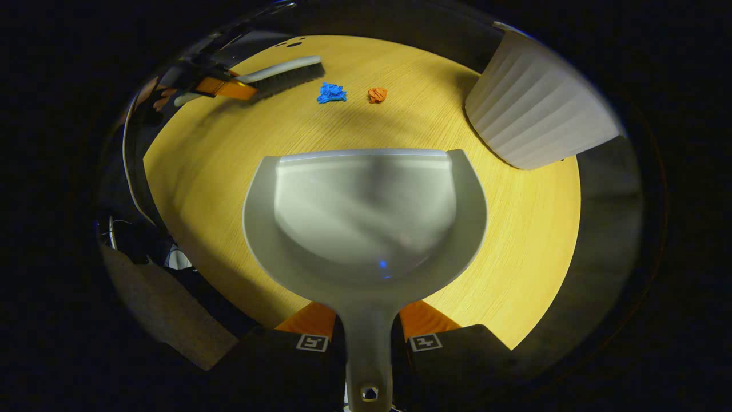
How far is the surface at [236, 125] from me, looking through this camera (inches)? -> 8.6 in
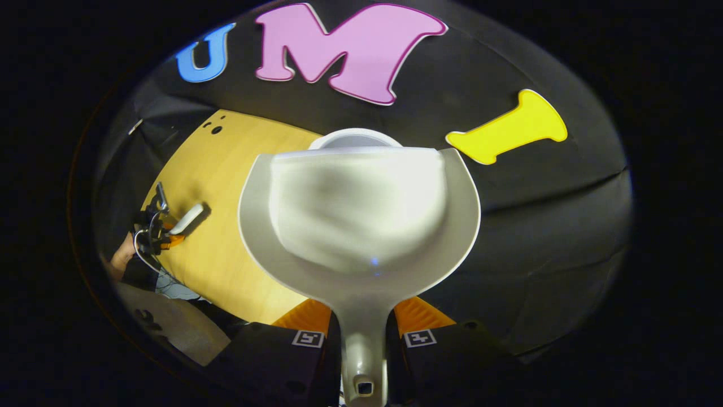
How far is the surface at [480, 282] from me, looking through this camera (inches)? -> 21.6 in
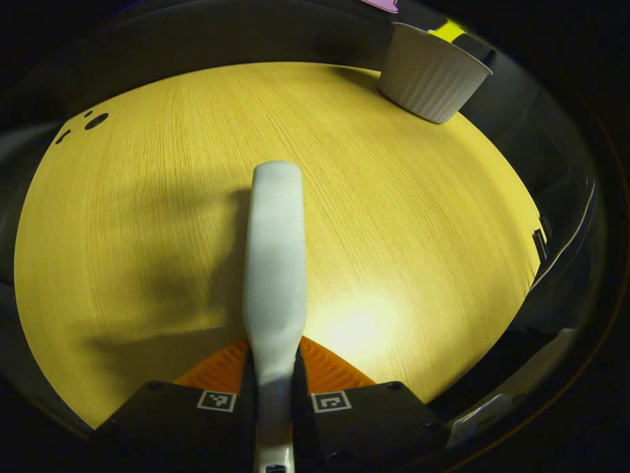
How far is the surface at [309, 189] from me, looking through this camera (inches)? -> 8.0 in
